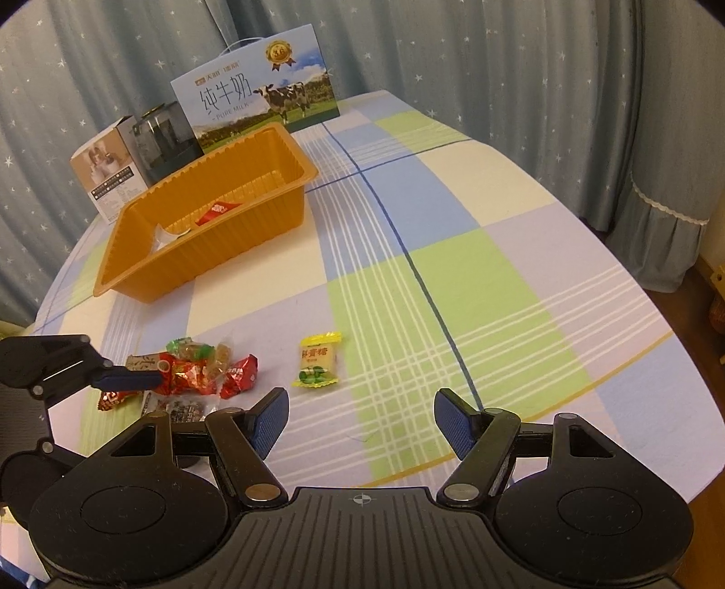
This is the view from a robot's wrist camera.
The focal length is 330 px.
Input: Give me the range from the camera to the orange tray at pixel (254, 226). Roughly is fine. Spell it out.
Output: Three hundred twenty-three millimetres
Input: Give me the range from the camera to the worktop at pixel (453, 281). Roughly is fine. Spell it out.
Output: Two hundred fifty-seven millimetres
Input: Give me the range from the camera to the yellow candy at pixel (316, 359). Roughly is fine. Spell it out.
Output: Two hundred twenty-eight millimetres
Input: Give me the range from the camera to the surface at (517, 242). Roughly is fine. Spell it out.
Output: Two hundred sixty-six millimetres
